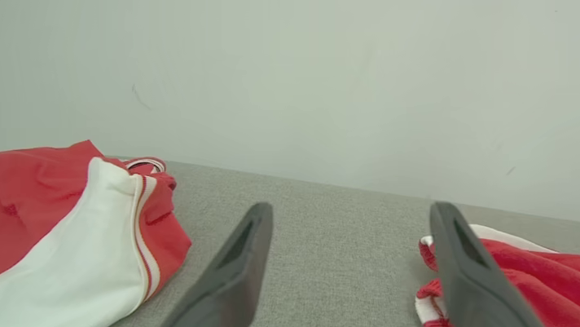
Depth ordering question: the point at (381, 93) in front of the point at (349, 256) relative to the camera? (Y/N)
N

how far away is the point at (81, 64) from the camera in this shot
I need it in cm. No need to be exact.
Approx. 58 cm

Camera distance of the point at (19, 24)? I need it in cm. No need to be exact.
Approx. 57 cm

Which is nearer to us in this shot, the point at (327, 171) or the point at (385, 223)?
The point at (385, 223)

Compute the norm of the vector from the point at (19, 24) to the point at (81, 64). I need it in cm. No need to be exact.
Approx. 9 cm

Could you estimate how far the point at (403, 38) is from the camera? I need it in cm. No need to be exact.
Approx. 52 cm

